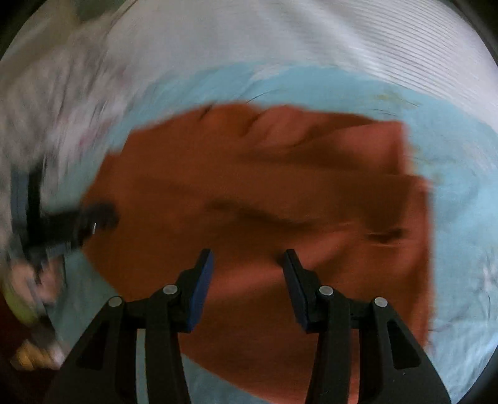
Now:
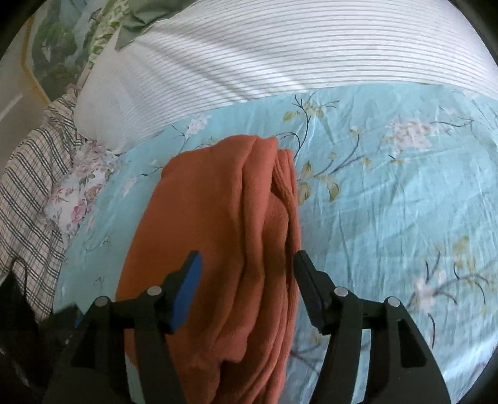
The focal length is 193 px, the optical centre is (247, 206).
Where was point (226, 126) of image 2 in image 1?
[310, 83]
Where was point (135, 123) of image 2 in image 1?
[185, 55]
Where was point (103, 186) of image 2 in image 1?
[121, 119]
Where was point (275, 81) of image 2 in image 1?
[365, 62]
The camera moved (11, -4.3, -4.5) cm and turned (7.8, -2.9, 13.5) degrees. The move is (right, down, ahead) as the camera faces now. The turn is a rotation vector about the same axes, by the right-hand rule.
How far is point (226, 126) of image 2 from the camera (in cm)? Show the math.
Match in image 1: (310, 83)
Lens distortion: too large to triangulate
Depth by eye ≈ 33.1 cm
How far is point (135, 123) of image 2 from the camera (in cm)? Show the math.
Match in image 1: (185, 55)
Lens distortion: too large to triangulate
Depth by eye ≈ 45.3 cm
